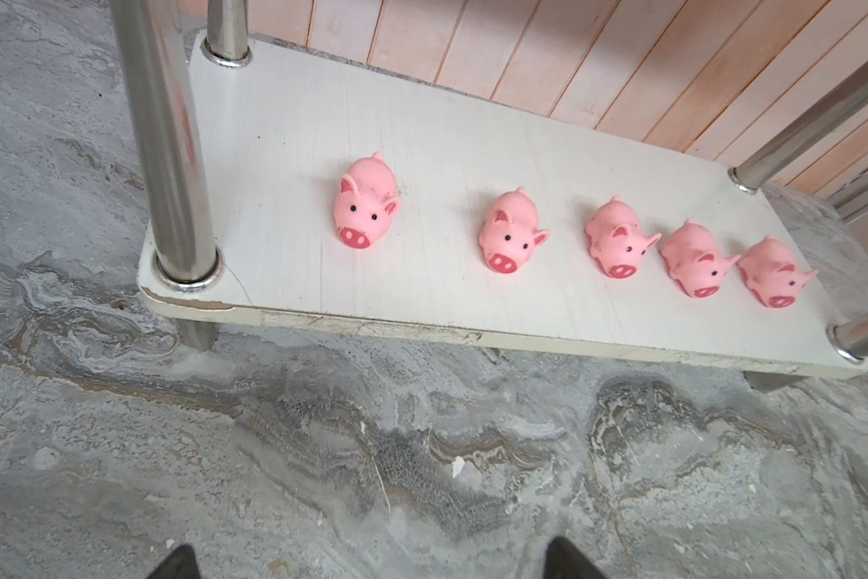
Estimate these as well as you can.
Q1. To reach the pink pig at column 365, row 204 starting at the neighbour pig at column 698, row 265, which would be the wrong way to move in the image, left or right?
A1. Right.

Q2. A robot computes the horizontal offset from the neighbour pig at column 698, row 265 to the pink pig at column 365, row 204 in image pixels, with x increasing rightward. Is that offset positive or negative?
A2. Negative.

